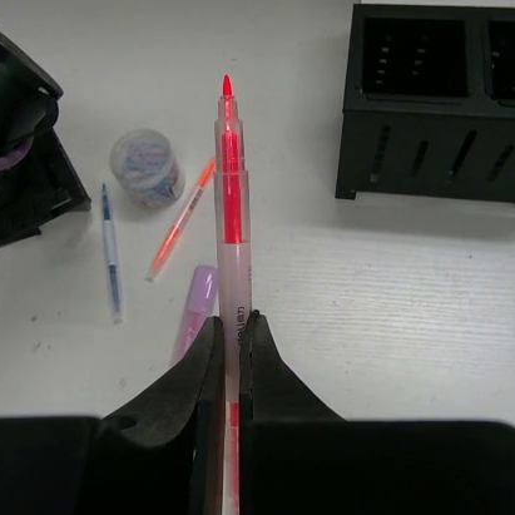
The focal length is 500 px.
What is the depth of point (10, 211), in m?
0.388
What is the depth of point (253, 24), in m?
0.565
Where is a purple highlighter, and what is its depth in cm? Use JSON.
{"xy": [194, 303], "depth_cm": 43.5}
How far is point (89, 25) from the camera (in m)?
0.588
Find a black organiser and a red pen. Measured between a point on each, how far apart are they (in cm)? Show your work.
Black organiser: at (480, 147), depth ≈ 37.0 cm
Red pen: at (228, 197), depth ≈ 13.5 cm
Difference across the image ≈ 18.9 cm
Depth difference = 37.0 - 13.5 = 23.5 cm
Distance = sqrt(difference across the image^2 + depth difference^2) = sqrt(18.9^2 + 23.5^2) = 30.2 cm
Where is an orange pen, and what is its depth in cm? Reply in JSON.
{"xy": [183, 218], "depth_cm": 47.4}
